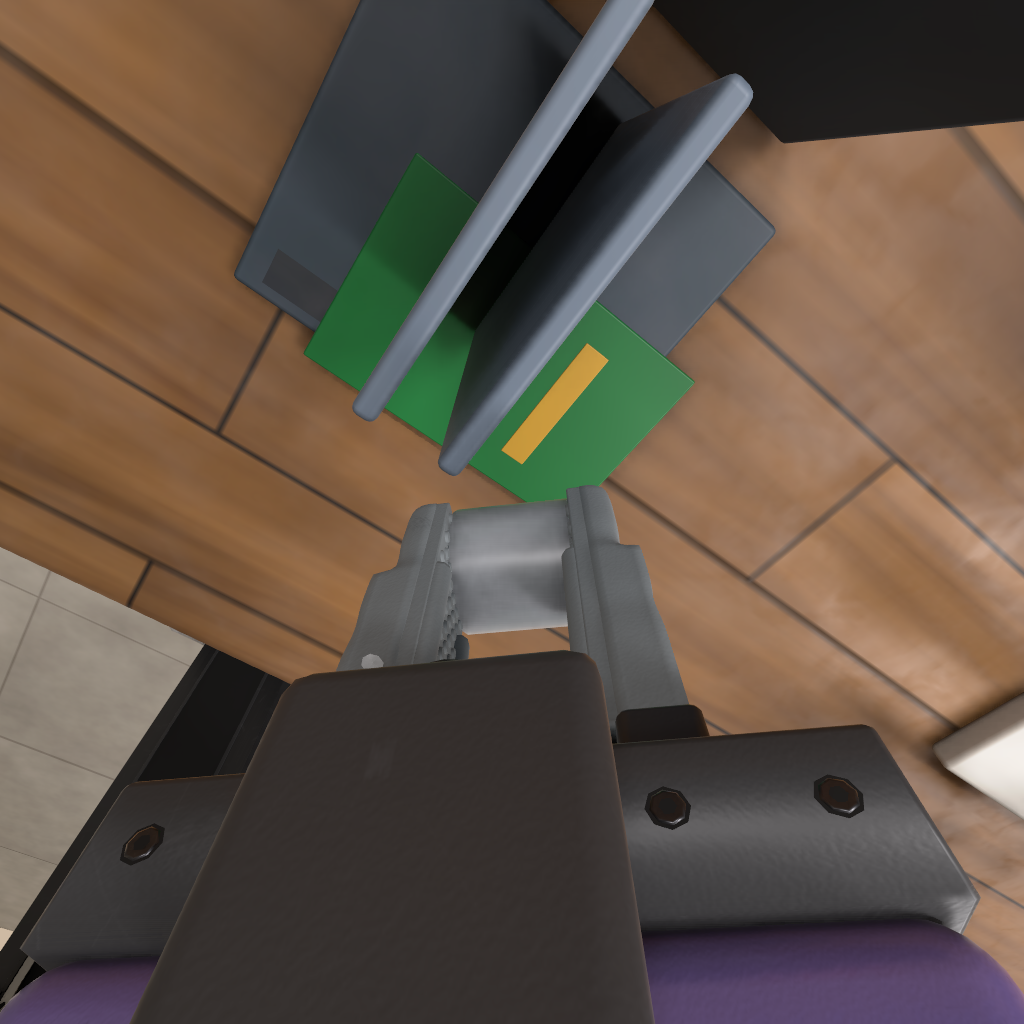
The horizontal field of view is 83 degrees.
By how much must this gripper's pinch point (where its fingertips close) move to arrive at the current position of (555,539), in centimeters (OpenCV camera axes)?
(1.0, -0.1, -1.8)

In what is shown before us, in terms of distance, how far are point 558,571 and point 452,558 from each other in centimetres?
2.6

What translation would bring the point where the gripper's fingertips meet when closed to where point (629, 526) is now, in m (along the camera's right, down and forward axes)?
(0.058, 0.000, 0.132)

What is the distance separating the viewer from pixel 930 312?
236 mm

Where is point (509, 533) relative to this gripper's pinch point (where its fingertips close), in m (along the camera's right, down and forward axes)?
(-0.001, -0.002, -0.015)

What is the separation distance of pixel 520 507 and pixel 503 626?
1.21 inches

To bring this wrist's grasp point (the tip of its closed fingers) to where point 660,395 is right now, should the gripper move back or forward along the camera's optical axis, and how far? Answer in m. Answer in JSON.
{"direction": "forward", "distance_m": 0.091}

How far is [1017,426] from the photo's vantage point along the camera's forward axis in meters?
0.260

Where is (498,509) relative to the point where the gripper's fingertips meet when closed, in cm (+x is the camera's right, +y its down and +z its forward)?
(-0.4, -0.8, -0.8)

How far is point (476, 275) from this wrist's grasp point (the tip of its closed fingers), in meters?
0.121

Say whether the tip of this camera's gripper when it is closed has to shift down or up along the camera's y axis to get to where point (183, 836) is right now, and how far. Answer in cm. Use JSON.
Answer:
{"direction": "down", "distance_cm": 3.1}

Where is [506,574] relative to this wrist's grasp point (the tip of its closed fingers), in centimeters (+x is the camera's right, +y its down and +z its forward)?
(-0.2, 0.8, -1.8)

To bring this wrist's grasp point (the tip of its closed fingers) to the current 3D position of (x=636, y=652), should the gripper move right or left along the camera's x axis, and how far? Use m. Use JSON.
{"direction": "right", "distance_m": 0.020}

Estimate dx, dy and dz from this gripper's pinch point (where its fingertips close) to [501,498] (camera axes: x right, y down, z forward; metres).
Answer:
(-0.006, -0.014, 0.125)

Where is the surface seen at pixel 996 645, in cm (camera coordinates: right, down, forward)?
(27.4, 7.6, 32.7)

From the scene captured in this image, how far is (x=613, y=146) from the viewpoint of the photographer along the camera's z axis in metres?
0.177

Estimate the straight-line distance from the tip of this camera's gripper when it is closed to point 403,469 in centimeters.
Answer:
13.2

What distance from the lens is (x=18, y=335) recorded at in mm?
246

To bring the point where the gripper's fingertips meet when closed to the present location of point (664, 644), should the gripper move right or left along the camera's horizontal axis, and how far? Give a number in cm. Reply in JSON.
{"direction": "right", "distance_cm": 2.5}
